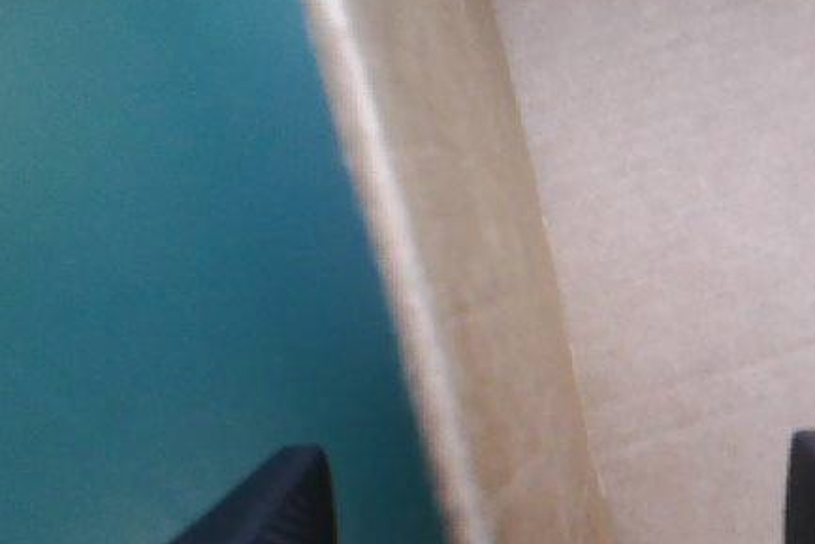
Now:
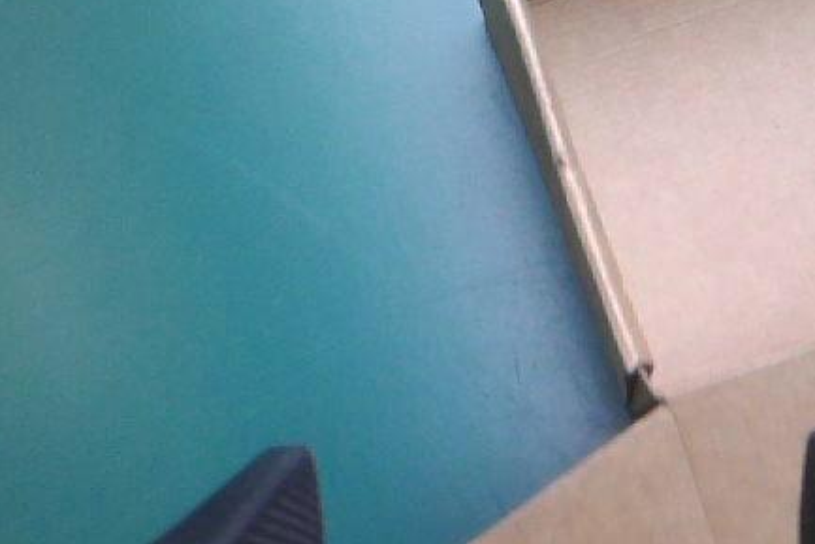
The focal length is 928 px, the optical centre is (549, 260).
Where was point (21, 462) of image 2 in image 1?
out of view
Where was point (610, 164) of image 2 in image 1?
[643, 294]
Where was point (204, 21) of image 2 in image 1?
out of view
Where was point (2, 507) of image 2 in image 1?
out of view
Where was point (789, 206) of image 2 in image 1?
out of view
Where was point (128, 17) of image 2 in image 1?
out of view
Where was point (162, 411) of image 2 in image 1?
out of view
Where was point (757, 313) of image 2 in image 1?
out of view
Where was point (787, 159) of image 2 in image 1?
out of view
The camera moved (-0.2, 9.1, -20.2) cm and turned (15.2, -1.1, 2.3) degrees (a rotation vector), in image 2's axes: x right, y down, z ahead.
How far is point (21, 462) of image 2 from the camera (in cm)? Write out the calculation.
In image 1: out of view, so can't triangulate
Estimated depth ~ 35.5 cm
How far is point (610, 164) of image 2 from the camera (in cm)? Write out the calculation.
In image 1: (643, 294)
Lens distortion: small
Without the rotation = (643, 294) rotated by (-15.2, 1.1, -2.3) degrees = (672, 545)
Disparity in y = 545 - 164 = 381 px
Pixels from centre = 545 - 260 = 285 px
Depth = (focal length * move down - pixels from centre * move ahead) / disparity = (928 * 9.1 - 285 * (-20.2)) / 381 = (8444.8 - (-5757)) / 381 = 14201.8 / 381 = 37.3 cm
